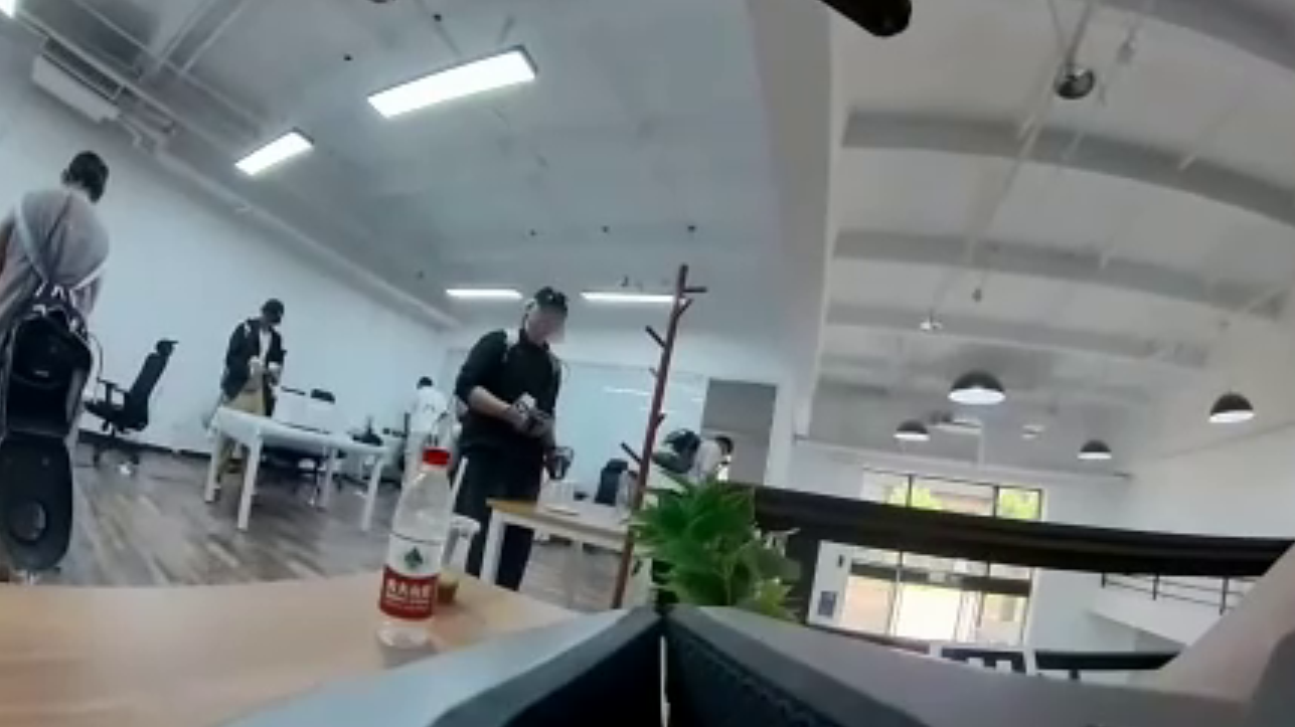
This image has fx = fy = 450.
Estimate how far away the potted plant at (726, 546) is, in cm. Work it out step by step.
Real span ≈ 18.6 cm
Opposite edges: (636, 533), (785, 555)
Apparent span = √((785 − 636)² + (555 − 533)²) = 151 px
Depth = focal length × real span / apparent span = 450 × 18.6 / 151 = 55.4 cm
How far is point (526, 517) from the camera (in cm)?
187.9
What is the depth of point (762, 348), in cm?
585.8
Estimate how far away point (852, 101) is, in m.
2.899
